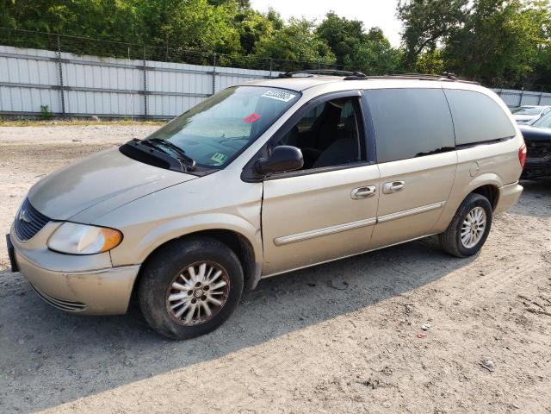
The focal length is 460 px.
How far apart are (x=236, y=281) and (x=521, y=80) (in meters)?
34.7

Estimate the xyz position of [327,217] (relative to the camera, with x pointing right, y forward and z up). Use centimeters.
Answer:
(41, 366, -9)

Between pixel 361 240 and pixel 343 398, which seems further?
pixel 361 240

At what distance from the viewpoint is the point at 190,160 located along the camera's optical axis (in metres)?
3.41

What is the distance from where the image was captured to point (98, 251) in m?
2.80

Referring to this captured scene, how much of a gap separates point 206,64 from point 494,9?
18521mm

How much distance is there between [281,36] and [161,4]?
19.1 ft

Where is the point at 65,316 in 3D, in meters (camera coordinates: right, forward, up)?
(-1.57, 3.43, -0.81)

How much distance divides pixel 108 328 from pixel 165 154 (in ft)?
4.42

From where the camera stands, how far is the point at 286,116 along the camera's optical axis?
353 centimetres

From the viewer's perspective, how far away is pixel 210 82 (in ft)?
59.1

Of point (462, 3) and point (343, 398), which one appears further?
point (462, 3)

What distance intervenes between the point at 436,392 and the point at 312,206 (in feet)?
4.97

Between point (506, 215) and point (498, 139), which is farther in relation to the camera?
point (506, 215)

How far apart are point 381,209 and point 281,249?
105 centimetres

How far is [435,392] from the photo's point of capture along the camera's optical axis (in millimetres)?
2873

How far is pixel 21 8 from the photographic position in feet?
50.0

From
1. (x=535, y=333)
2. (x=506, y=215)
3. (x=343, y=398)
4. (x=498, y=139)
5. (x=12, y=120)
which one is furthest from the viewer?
(x=12, y=120)

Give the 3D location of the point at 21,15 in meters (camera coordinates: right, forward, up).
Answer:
(-8.43, 15.27, 6.32)

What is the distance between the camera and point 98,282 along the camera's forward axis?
9.27ft

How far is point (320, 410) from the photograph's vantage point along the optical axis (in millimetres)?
2641

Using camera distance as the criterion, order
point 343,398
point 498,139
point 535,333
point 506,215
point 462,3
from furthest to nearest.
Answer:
point 462,3 → point 506,215 → point 498,139 → point 535,333 → point 343,398

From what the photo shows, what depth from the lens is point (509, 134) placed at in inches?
199
